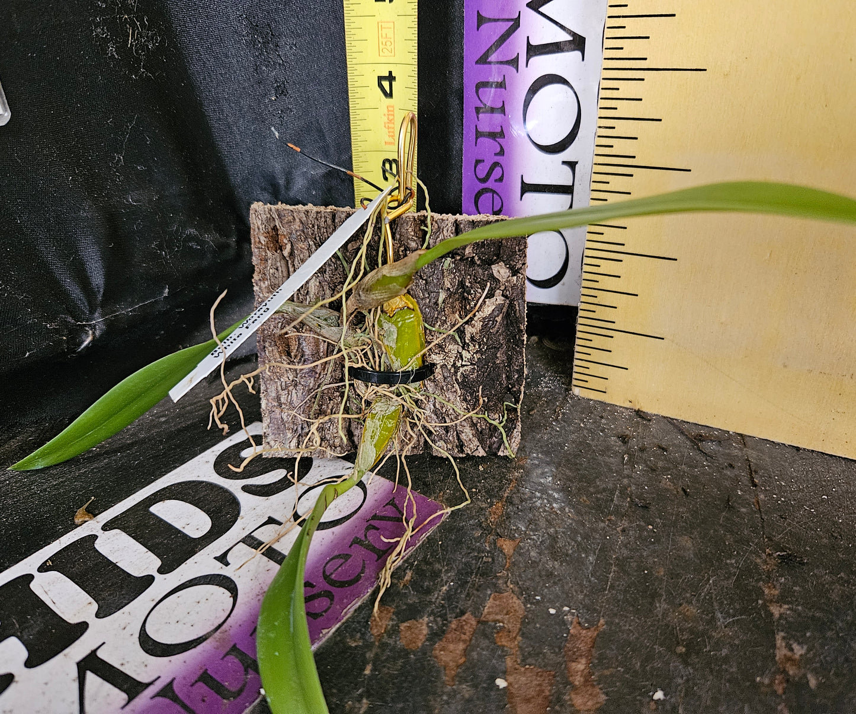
The point at (7, 257) and the point at (763, 536) differ in depth, and the closer of them is the point at (763, 536).
The white plant tag at (279, 297) appears at a camera distance of 0.222 m.
The camera's distance to the point at (483, 585) comes out to 0.221 m.
The camera is separated from the point at (396, 222) by 0.248 m.
The point at (763, 536) lies at a distance from the white plant tag at (279, 297) of about 0.165 m.
A string stretched from the point at (483, 585) to the point at (396, 222) would measure 0.116 m.
